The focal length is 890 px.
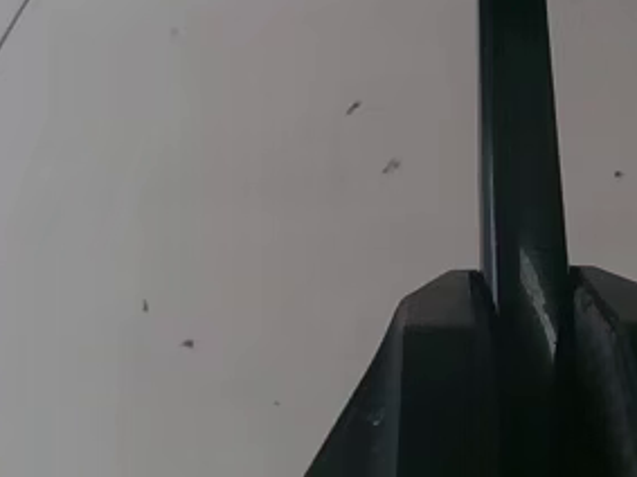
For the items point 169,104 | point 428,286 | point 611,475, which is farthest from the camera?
point 169,104

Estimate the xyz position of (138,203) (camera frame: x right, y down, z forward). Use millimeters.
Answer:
(-51, -10, 265)

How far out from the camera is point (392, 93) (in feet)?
0.862

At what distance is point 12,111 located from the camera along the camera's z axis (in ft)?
1.015

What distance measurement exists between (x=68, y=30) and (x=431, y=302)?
27.8 centimetres

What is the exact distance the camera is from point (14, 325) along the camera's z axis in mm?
248

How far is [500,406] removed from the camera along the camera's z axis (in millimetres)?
83

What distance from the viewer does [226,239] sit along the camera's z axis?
0.807 feet

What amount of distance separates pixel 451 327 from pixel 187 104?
0.727ft

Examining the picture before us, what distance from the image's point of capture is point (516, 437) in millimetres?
80

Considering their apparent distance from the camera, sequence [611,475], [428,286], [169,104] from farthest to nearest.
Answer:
[169,104]
[428,286]
[611,475]

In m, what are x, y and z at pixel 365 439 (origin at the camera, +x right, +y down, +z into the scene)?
(0.004, 0.016, 0.071)

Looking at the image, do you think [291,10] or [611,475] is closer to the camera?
[611,475]

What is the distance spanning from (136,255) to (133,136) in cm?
4.9

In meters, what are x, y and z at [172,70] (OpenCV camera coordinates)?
(-0.047, -0.055, 0.300)

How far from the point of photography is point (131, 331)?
0.773 ft

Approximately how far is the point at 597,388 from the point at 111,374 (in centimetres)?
17.3

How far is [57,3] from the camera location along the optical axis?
0.344 m

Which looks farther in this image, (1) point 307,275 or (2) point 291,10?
(2) point 291,10

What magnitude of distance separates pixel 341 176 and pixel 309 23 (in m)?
0.072

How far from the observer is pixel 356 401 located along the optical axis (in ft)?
0.249

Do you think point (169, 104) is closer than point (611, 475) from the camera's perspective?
No
